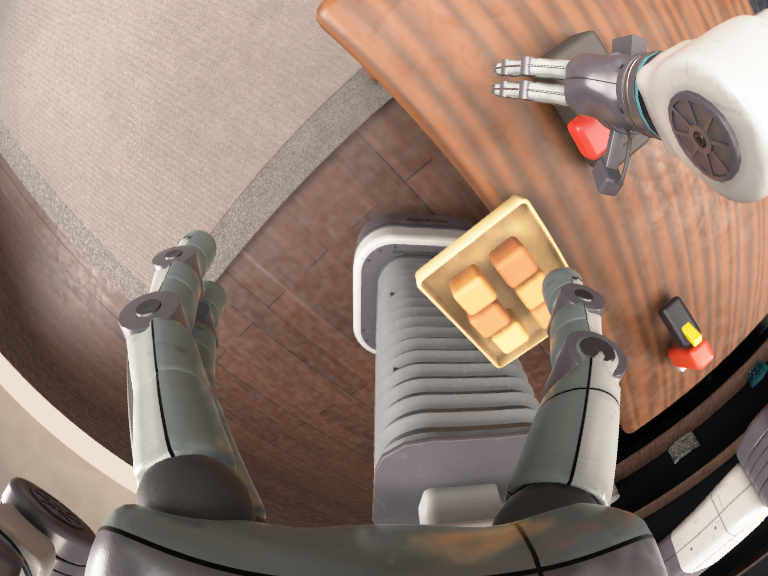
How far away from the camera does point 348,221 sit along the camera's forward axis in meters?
1.215

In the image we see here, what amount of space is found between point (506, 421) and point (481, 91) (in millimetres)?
478

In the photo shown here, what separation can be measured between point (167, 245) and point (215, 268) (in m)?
0.248

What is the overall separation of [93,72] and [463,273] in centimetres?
161.0

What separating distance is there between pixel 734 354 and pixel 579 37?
3141 millimetres

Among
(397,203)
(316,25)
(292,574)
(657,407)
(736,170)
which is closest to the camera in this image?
(292,574)

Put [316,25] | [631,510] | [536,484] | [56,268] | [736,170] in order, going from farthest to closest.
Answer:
[631,510] > [56,268] > [316,25] > [736,170] > [536,484]

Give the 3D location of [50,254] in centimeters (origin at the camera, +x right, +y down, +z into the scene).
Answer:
(-190.3, -19.1, 123.0)

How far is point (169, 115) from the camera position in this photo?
95.2cm

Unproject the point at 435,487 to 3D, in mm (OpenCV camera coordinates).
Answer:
(91, 354, 519)

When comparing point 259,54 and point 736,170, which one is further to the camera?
point 259,54

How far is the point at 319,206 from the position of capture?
1.184 metres

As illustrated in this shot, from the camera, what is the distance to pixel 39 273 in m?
1.287

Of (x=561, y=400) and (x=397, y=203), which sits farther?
(x=397, y=203)

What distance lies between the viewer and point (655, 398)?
0.645 m

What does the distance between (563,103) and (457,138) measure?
0.160 metres

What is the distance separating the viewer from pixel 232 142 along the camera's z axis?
1028 millimetres

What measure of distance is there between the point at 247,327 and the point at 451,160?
1.332 meters

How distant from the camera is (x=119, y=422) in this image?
1.987 meters

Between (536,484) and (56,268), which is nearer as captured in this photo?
(536,484)

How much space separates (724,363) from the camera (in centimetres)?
168.4

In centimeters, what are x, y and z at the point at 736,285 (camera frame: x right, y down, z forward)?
(82.4, -0.6, 47.2)

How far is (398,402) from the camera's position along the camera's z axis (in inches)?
20.97
